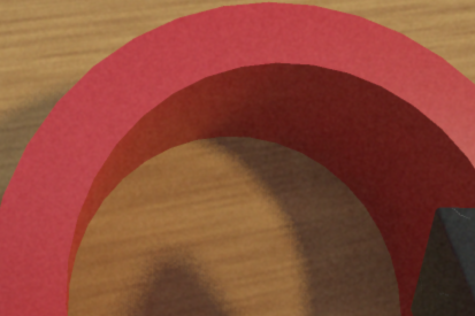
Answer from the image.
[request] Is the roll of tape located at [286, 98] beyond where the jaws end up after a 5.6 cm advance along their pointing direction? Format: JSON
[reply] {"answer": false}
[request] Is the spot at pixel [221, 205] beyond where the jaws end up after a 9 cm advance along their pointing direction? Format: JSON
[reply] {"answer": false}
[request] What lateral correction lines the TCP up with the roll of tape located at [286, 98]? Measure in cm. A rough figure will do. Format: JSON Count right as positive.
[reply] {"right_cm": 2}
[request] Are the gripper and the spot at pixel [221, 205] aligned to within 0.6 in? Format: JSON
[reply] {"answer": false}
